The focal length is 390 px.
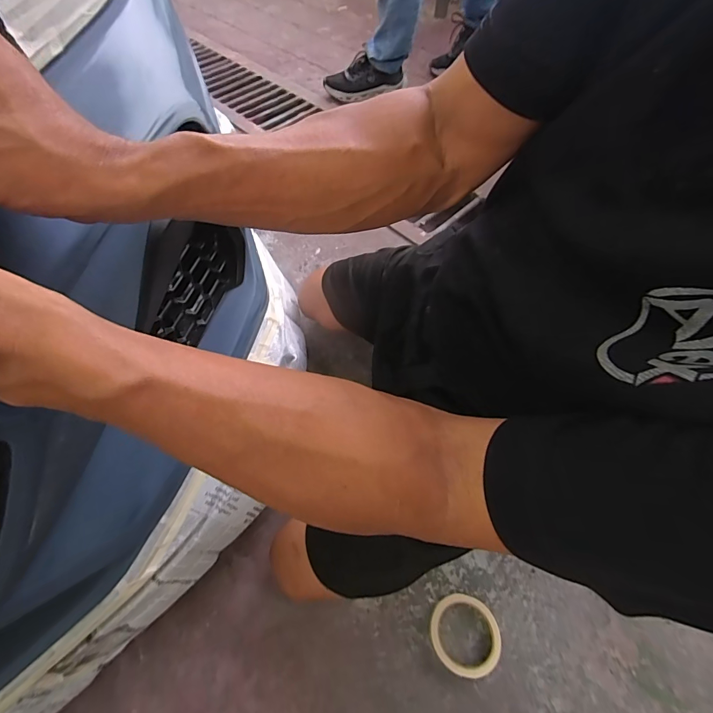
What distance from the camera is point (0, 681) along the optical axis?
41.1 cm

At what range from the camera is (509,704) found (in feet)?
1.927

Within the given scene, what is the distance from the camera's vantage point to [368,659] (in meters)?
0.597

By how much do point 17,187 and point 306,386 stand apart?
0.171 meters

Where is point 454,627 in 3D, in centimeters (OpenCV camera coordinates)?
(14.8, 41.7, 62.6)

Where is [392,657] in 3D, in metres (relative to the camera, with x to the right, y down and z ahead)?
(0.050, 0.443, 0.595)

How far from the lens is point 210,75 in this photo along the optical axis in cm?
138.5

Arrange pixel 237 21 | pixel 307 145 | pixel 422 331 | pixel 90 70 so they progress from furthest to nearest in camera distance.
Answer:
1. pixel 237 21
2. pixel 422 331
3. pixel 90 70
4. pixel 307 145

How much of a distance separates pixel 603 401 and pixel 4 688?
64.6 cm

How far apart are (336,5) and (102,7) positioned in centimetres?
201.1

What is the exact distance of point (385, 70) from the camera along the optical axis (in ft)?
4.083

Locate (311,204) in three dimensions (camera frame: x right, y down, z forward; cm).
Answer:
(-3.2, -10.3, 25.6)

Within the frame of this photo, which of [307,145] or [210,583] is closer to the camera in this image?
[307,145]

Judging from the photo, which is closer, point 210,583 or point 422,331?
point 422,331

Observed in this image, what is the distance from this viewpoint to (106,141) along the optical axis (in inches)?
7.50

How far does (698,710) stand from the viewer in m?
0.617

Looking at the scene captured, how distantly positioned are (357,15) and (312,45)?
36.0 cm

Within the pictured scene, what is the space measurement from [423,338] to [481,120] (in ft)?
0.903

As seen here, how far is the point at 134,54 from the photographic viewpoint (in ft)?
1.017

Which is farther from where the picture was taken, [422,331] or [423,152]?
[422,331]

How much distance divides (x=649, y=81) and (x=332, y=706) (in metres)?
0.755

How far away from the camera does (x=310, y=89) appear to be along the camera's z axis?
133.7cm

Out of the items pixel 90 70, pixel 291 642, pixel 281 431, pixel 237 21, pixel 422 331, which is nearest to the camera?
pixel 281 431
